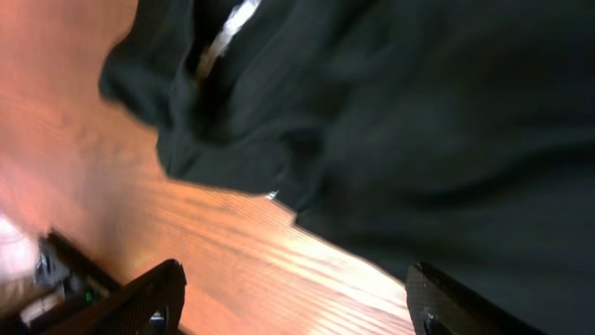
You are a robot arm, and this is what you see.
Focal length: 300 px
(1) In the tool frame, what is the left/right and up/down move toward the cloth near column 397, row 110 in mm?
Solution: 51 to the right and 34 up
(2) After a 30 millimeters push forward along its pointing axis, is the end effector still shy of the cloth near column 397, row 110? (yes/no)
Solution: yes
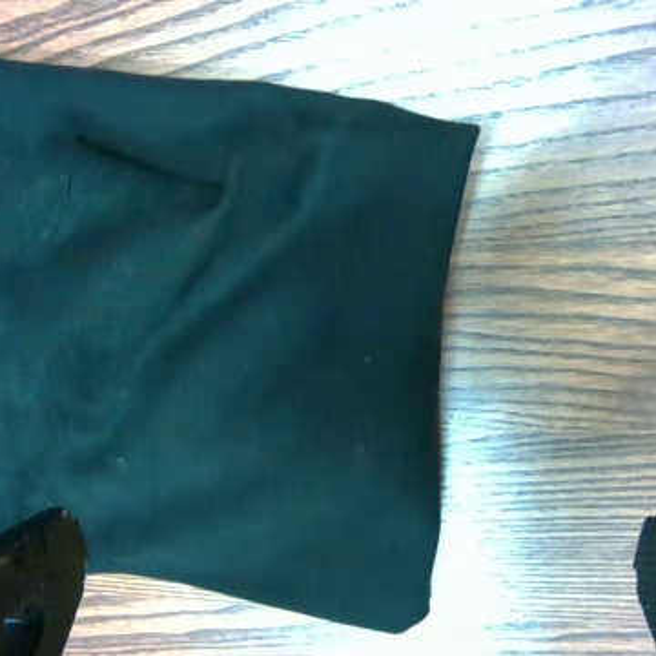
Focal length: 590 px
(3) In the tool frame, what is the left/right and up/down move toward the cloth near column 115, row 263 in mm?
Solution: 91 to the left and 2 up
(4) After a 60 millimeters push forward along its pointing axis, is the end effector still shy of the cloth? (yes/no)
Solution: yes
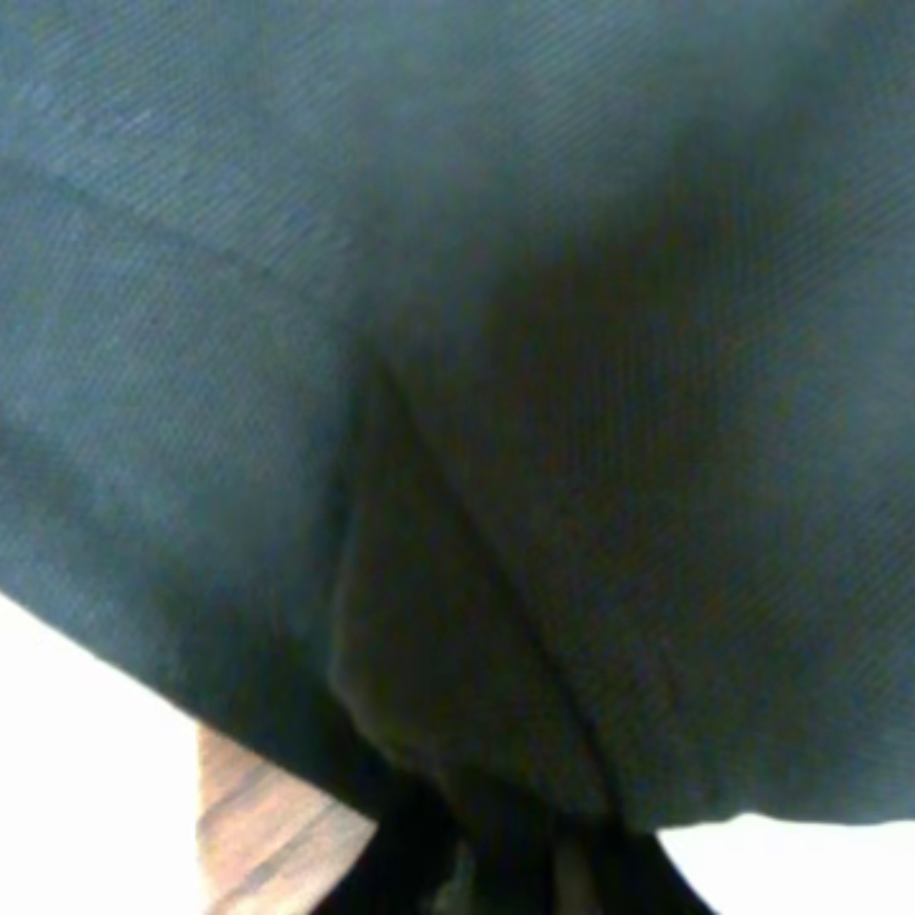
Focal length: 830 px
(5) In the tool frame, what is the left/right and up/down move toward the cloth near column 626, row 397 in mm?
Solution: 12 to the right and 41 up
